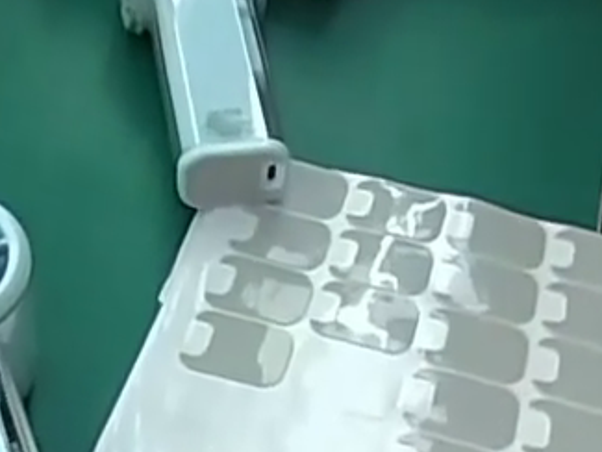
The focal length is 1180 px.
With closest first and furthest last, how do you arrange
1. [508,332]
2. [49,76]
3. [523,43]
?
[508,332] → [49,76] → [523,43]

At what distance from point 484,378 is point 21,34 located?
0.845 feet

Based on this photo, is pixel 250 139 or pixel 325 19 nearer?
pixel 250 139

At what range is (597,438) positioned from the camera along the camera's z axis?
37.5 cm

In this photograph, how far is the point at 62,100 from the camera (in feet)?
1.653

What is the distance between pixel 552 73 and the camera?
0.609 m

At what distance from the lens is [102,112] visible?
50.1 centimetres

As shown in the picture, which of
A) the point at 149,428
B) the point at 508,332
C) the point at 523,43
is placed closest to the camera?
the point at 149,428

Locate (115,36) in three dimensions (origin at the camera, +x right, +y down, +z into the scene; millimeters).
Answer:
(-83, -85, 522)

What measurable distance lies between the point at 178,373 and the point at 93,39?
205mm

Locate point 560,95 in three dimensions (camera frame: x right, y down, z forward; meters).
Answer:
(0.135, -0.068, 0.624)

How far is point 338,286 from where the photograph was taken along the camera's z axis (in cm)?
40.8

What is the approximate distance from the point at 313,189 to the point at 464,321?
7.5cm

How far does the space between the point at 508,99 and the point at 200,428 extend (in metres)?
0.321

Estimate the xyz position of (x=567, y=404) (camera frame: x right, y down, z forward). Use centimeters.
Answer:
(8.5, 5.7, 38.2)

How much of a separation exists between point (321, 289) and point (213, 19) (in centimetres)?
11.8

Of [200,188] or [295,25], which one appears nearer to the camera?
[200,188]

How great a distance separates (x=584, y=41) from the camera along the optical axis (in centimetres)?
59.4

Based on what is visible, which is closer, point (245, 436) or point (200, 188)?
point (245, 436)

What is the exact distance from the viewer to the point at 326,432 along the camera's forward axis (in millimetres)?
365

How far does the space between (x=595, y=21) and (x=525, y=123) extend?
0.228 ft

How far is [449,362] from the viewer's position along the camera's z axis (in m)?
0.390

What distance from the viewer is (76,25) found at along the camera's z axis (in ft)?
1.723
